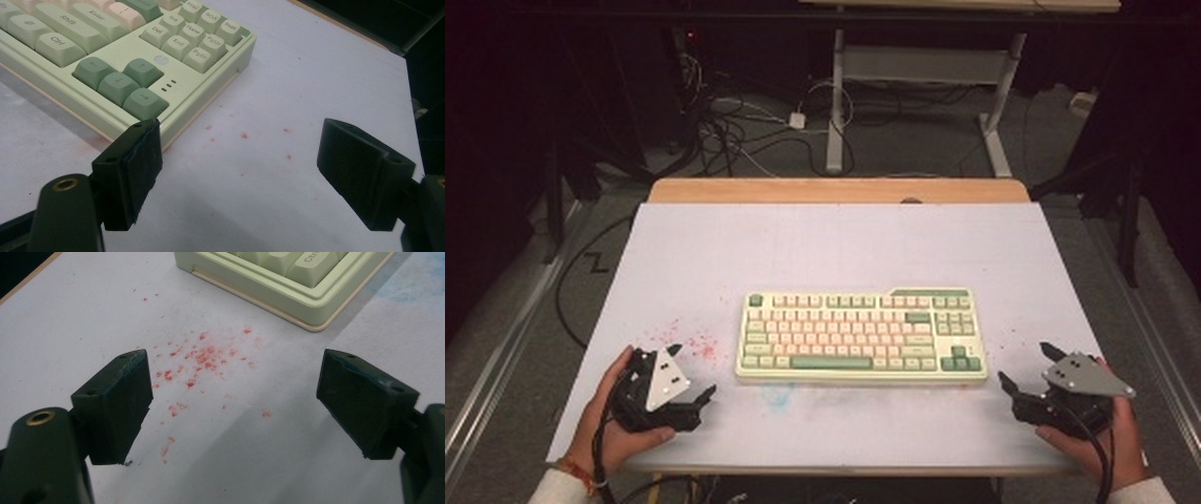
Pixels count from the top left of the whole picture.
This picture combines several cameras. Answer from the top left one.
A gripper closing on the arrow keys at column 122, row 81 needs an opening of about 0.7 inches.
